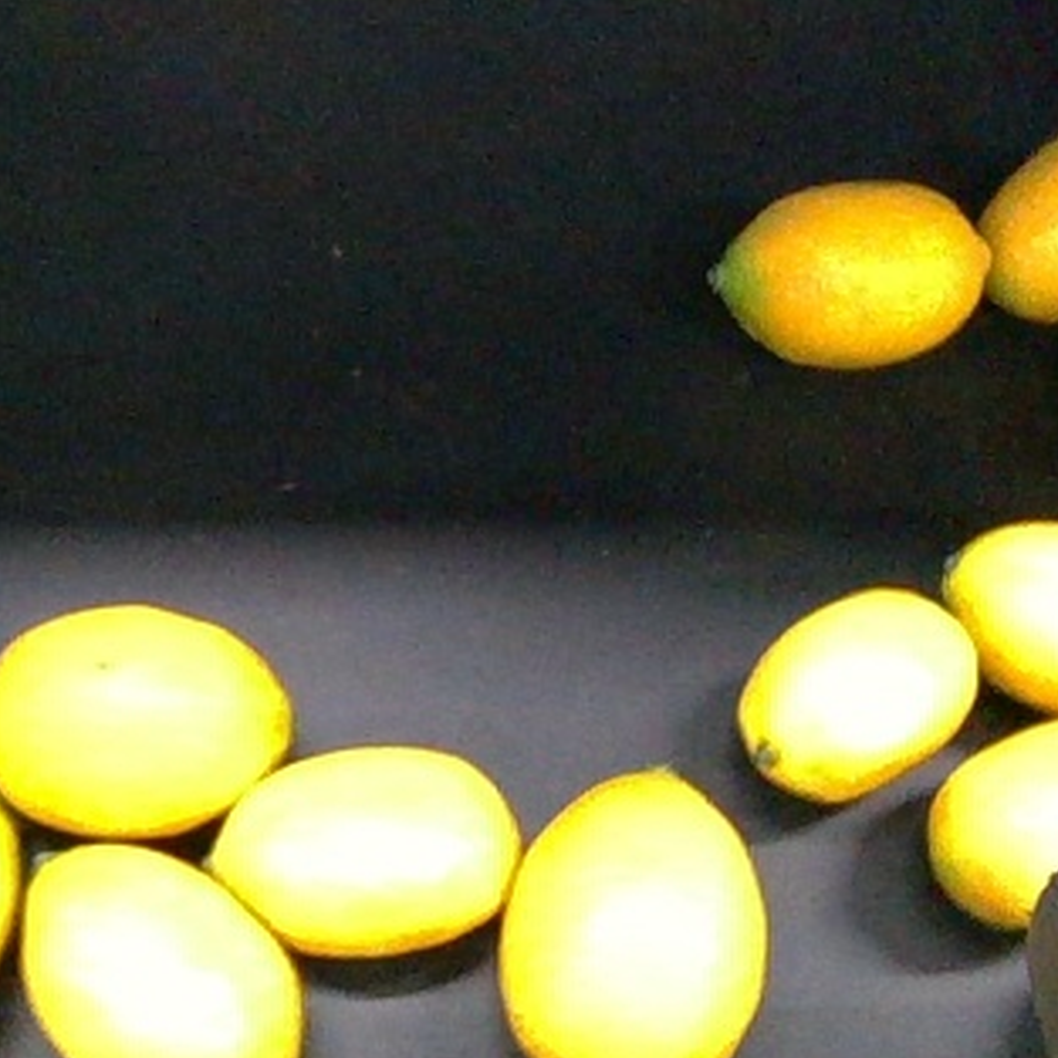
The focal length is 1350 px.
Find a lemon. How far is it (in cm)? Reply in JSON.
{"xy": [633, 938], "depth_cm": 33.3}
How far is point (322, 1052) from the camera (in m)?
0.374
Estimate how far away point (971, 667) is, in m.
0.393
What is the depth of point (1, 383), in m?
0.469
